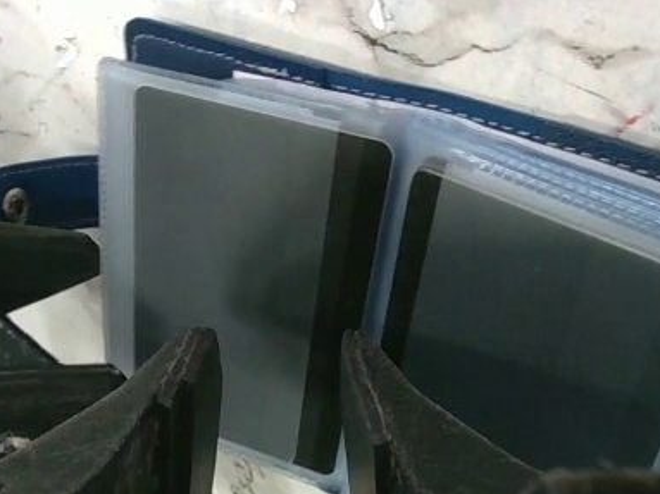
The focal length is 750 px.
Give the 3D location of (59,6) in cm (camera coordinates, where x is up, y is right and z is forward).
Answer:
(6.8, -7.6, 20.6)

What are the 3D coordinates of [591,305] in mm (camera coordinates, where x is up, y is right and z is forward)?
(-9, 41, 119)

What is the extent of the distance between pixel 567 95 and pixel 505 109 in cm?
1.1

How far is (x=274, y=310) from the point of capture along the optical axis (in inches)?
6.30

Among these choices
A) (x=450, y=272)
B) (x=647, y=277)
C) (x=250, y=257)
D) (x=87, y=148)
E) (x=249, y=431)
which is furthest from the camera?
(x=87, y=148)

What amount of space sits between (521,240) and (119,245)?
0.091 meters

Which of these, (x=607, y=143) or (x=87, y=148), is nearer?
(x=607, y=143)

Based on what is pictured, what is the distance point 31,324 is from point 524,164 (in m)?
0.209

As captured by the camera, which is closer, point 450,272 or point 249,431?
point 450,272

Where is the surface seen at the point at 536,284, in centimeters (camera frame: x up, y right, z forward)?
(-0.6, 3.4, 12.4)

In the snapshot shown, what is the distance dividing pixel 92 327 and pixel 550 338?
6.58 inches

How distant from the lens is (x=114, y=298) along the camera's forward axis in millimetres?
176

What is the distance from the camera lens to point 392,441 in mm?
88

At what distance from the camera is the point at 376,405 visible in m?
0.100

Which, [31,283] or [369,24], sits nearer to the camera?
[369,24]

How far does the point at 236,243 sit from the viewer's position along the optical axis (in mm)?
157

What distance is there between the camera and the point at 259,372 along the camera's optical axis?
16.9 cm

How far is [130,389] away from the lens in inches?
4.22

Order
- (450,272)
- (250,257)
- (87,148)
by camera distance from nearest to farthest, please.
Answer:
(450,272), (250,257), (87,148)

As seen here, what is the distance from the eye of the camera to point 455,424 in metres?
0.095

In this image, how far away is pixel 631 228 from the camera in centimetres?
11.4

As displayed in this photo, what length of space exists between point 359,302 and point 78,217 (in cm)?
8.7

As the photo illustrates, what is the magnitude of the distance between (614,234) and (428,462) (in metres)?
0.053
